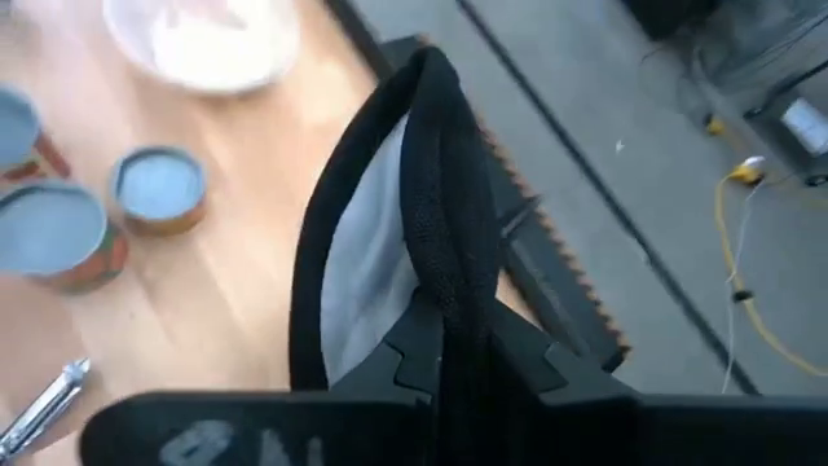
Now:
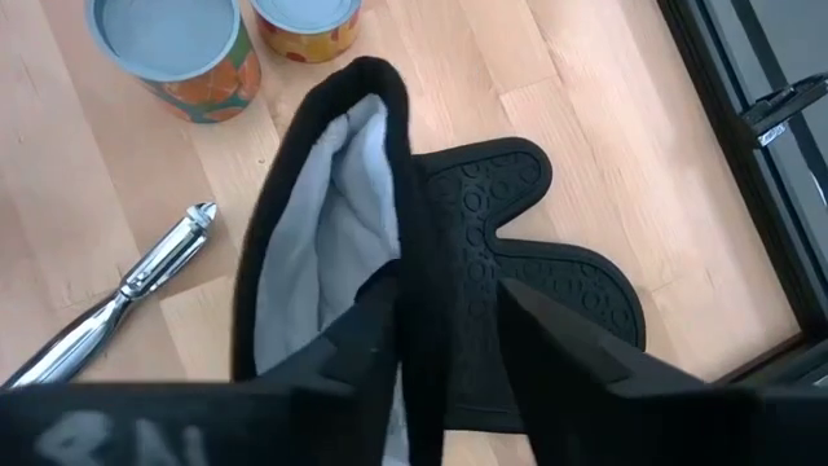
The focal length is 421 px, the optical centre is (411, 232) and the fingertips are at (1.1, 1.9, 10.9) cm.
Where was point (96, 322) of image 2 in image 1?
out of view
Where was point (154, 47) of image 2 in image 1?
[37, 249]
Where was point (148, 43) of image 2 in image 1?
[32, 247]
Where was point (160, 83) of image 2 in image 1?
[43, 276]
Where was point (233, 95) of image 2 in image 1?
[105, 271]
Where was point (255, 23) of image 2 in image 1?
[122, 218]
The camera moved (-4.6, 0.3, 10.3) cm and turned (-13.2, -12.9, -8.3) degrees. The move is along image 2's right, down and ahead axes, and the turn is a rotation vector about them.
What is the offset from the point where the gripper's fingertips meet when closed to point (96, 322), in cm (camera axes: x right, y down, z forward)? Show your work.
In image 1: out of view, so can't triangulate
Estimated depth ≈ 20.9 cm
Right of the camera ≈ -15.9 cm
Down from the camera ≈ 4.6 cm
From the fingertips = (right, down, depth) − fingertips = (-15.9, 4.6, 20.9) − (1.1, 1.9, 10.9) = (-17.0, 2.7, 10.0) cm
Would the fingertips close on that exact spot? no
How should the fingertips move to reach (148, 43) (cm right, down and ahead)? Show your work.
In image 1: (32, 247)
Lens distortion: small
Corrected for the turn = (32, 247) rotated by (13.2, 12.9, 8.3) degrees = (177, 112)
Disparity in y = 112 − 43 = 69 px
Pixels from centre = 112 − 232 = -120 px
Depth = (focal length × move down − pixels from centre × move ahead) ÷ disparity = (421 × 0.3 − (-120) × 10.3) ÷ 69 = (126.3 − (-1236)) ÷ 69 = 1362.3 ÷ 69 = 19.7 cm
Right of the camera ≈ -12.5 cm
Down from the camera ≈ -9.0 cm
From the fingertips = (right, down, depth) − fingertips = (-12.5, -9.0, 19.7) − (1.1, 1.9, 10.9) = (-13.6, -10.9, 8.8) cm
Would the fingertips close on that exact spot? no
